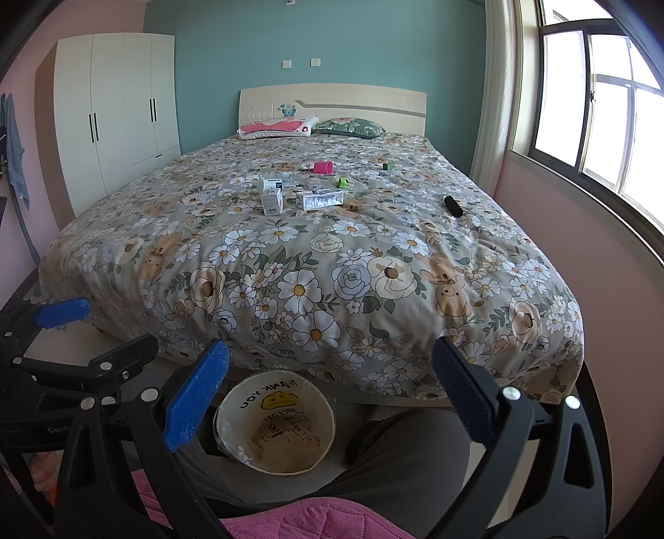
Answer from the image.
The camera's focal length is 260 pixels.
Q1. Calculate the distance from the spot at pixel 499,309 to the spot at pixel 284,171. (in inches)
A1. 33.9

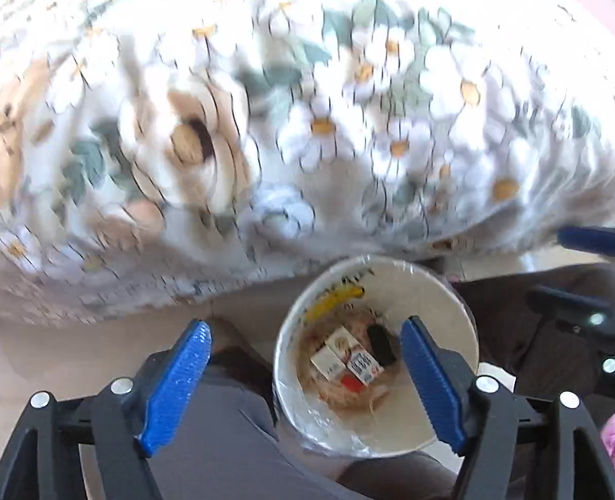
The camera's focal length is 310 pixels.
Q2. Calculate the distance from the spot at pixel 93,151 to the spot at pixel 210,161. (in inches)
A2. 3.0

